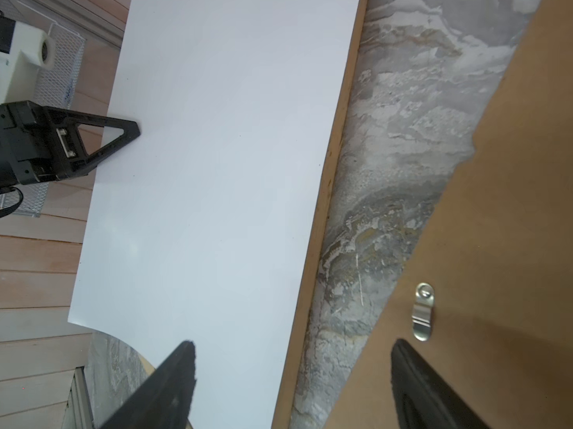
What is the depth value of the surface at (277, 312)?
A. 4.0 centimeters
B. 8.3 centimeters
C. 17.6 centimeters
C.

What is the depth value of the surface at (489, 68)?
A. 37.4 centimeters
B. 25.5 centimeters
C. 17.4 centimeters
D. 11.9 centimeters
D.

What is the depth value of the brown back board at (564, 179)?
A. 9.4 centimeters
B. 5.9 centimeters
A.

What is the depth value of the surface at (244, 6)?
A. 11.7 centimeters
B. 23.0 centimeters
B.

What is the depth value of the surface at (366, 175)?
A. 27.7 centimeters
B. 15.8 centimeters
B.

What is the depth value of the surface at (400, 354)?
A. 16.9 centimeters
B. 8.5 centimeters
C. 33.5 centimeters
B.

